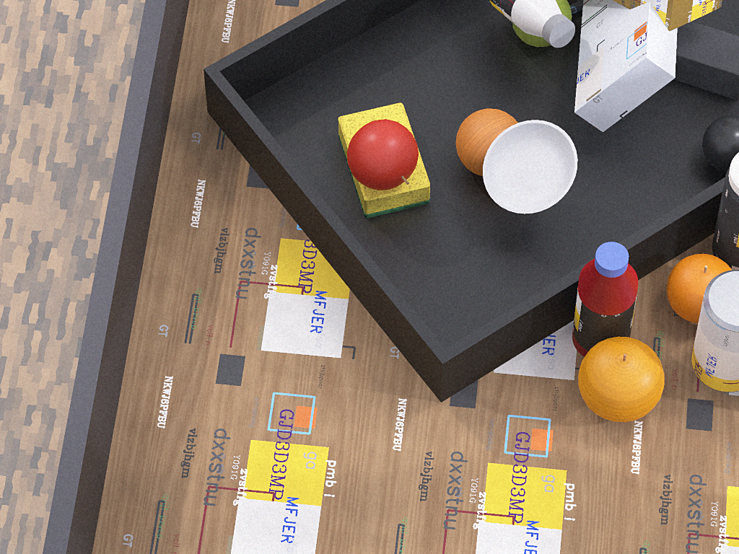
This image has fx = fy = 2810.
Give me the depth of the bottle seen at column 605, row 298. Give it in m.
2.56 m
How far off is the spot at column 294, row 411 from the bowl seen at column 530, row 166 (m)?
0.33 m
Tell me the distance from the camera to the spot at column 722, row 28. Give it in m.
2.84 m
